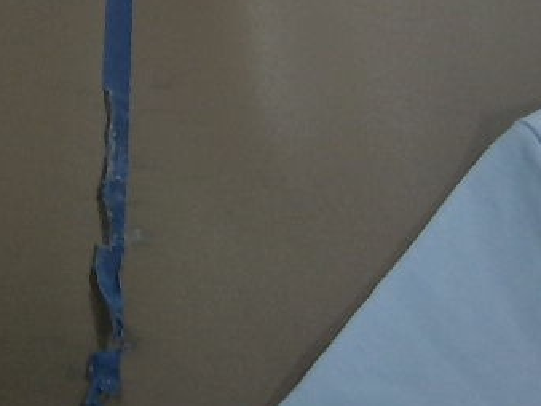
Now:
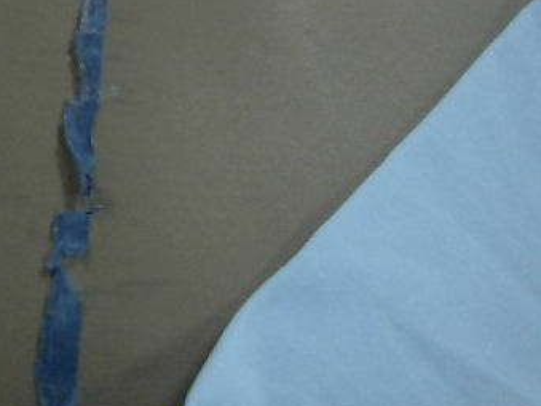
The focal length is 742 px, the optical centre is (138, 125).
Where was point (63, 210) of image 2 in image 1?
[96, 349]
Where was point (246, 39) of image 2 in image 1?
[250, 180]
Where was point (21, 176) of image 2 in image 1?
[60, 319]
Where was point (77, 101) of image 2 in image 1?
[106, 246]
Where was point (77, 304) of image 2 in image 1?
out of view
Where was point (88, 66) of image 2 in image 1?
[114, 212]
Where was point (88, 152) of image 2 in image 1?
[117, 294]
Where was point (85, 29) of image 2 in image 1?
[110, 177]
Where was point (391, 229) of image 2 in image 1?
[378, 357]
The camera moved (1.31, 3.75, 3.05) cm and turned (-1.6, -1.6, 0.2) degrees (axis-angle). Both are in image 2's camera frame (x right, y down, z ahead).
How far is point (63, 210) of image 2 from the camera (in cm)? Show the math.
Same point in image 1: (96, 349)
Lens distortion: small
With the camera's turn undone = (96, 349) rotated by (1.6, 1.6, -0.2) degrees = (118, 326)
Shift in y = 326 - 210 = 116 px
Pixels from centre = 326 - 125 = 201 px
Depth = (focal length · move down - pixels from centre · move ahead) / shift = (742 · 3.75 - 201 · 3.05) / 116 = (2782.5 - 613.05) / 116 = 2169.45 / 116 = 18.7 cm
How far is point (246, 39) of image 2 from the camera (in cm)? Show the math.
Same point in image 1: (250, 180)
Lens distortion: small
With the camera's turn undone = (250, 180) rotated by (1.6, 1.6, -0.2) degrees = (271, 159)
Shift in y = 159 - 39 = 120 px
Pixels from centre = 159 - 125 = 34 px
Depth = (focal length · move down - pixels from centre · move ahead) / shift = (742 · 3.75 - 34 · 3.05) / 120 = (2782.5 - 103.7) / 120 = 2678.8 / 120 = 22.3 cm
